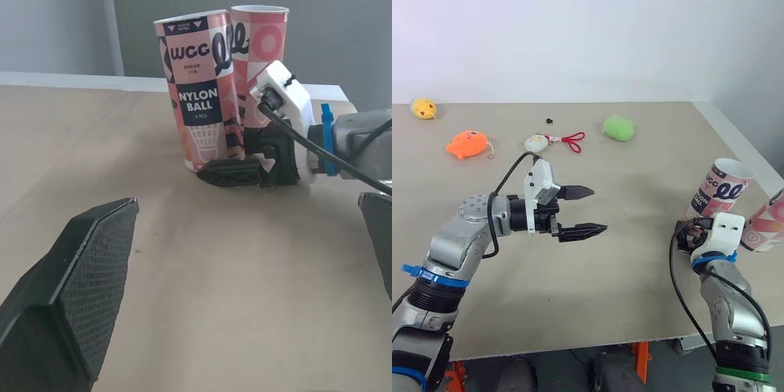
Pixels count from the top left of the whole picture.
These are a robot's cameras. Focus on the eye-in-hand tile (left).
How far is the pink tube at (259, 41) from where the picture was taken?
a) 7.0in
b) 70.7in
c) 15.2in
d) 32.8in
c) 15.2in

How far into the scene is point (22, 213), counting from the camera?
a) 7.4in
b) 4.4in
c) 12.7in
c) 12.7in

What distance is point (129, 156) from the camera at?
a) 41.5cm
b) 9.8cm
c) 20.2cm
a) 41.5cm

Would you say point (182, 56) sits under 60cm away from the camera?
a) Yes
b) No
a) Yes

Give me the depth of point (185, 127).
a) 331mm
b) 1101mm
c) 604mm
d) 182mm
a) 331mm

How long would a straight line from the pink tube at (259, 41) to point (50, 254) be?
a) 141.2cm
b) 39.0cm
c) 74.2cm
b) 39.0cm

